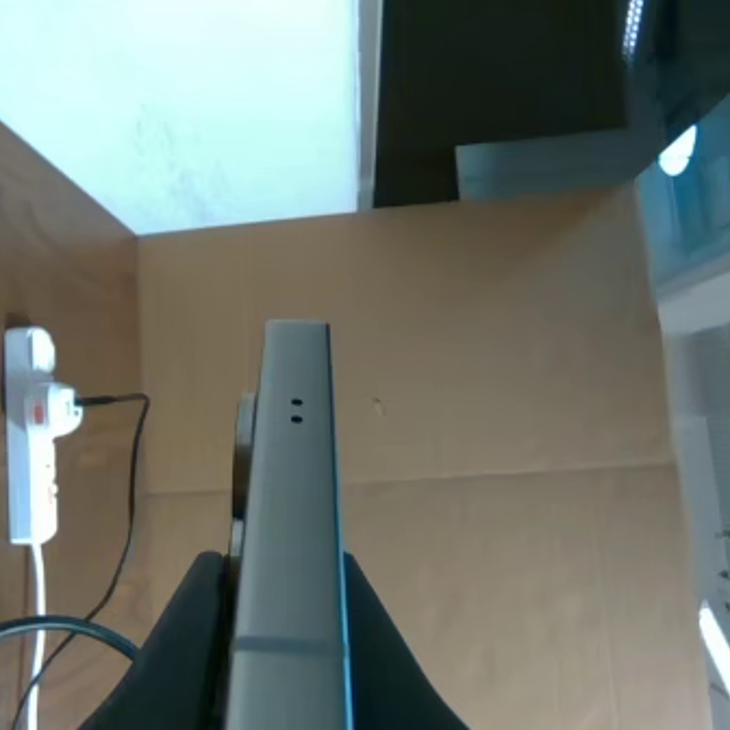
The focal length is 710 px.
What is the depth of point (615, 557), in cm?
95.5
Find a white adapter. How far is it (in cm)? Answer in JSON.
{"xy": [40, 400], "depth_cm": 66.2}
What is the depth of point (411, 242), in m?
1.06
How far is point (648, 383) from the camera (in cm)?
97.3
